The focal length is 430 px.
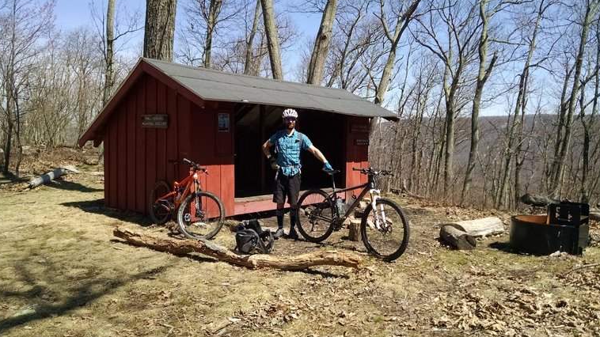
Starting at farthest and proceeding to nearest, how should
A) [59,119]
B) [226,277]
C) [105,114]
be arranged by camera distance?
[59,119] > [105,114] > [226,277]

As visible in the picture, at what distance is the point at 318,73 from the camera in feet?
45.1

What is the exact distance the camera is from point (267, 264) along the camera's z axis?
524 centimetres

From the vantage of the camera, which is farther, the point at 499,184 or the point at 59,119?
the point at 499,184

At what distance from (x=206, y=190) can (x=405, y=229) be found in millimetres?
3497

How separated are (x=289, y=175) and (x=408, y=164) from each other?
23969 mm

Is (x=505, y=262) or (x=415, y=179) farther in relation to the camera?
(x=415, y=179)

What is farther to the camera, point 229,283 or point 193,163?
point 193,163

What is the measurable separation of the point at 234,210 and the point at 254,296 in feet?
11.7

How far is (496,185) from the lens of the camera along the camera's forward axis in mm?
29231

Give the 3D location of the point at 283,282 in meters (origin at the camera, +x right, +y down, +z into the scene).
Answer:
(-0.18, 1.29, 4.87)

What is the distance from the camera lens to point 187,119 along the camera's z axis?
23.6 ft

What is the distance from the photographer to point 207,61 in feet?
67.9

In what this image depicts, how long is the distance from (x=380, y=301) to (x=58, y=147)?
61.8ft

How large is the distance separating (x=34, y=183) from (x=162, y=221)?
6.10m

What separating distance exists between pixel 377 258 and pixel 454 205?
6.35m

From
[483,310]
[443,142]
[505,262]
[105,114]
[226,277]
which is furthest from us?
[443,142]

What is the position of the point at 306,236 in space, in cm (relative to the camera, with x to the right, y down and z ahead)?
(10, 104, 663)

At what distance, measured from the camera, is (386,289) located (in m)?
4.75

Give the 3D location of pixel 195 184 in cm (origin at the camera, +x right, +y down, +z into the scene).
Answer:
(-170, 26, 693)

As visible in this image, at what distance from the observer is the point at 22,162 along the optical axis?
15.1 m

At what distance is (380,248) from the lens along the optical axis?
590 centimetres

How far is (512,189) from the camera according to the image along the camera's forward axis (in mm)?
29797
